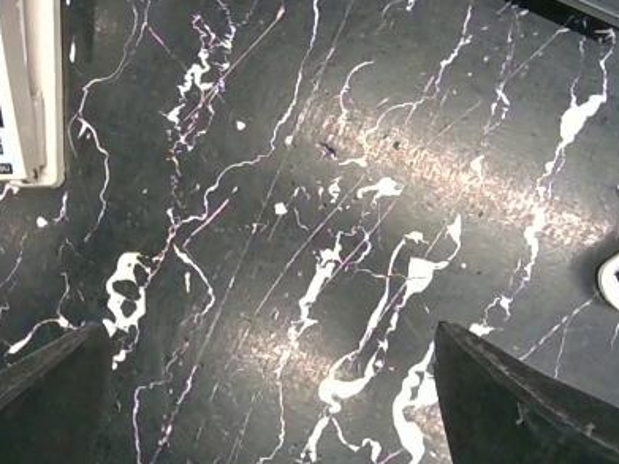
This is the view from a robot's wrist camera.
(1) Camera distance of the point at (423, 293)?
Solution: 32.6 cm
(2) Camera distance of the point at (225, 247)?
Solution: 33.5 cm
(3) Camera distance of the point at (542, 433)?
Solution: 9.1 cm
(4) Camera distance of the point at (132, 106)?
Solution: 33.5 cm
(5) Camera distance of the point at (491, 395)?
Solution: 11.2 cm
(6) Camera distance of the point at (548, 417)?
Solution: 9.0 cm
